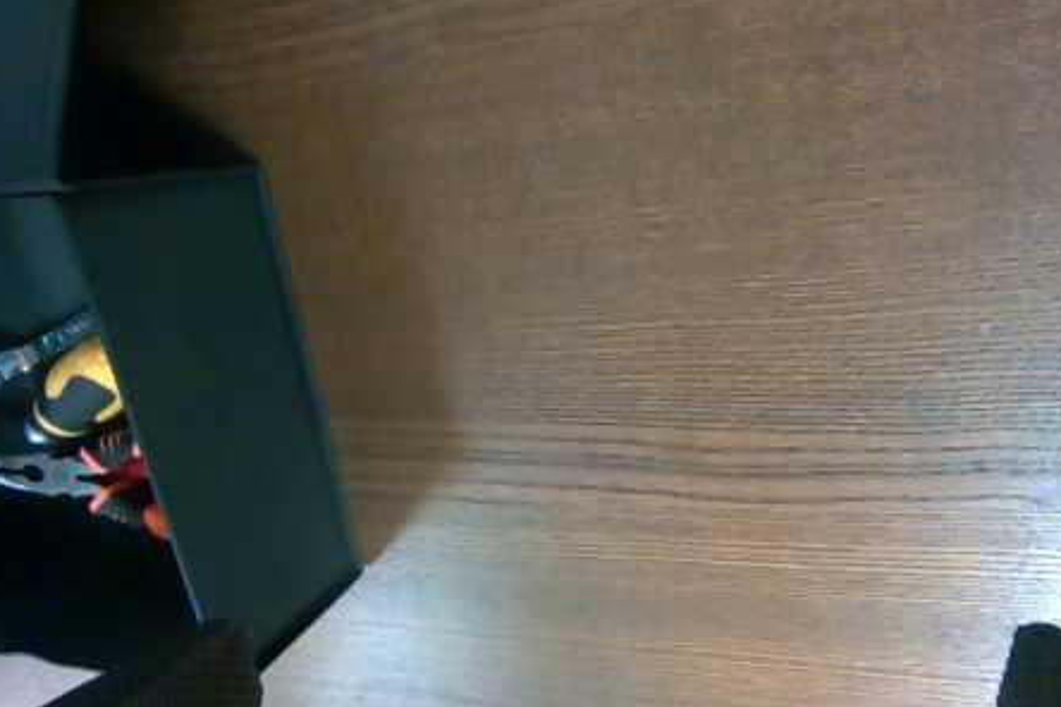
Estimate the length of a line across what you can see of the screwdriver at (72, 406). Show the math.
Real size ≈ 3.4 cm
Edges: (52, 365), (86, 434)
Apparent size = √((86 - 52)² + (434 - 365)²) = 77 px
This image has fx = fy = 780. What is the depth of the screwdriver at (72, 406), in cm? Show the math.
Distance from the camera = focal length × real size / apparent size = 780 × 3.4 / 77 = 34.4 cm
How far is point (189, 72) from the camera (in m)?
0.287
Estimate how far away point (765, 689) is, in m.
0.311
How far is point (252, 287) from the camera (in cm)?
28.7
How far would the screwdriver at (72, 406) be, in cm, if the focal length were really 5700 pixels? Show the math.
Distance from the camera = focal length × real size / apparent size = 5700 × 3.4 / 77 = 251.7 cm
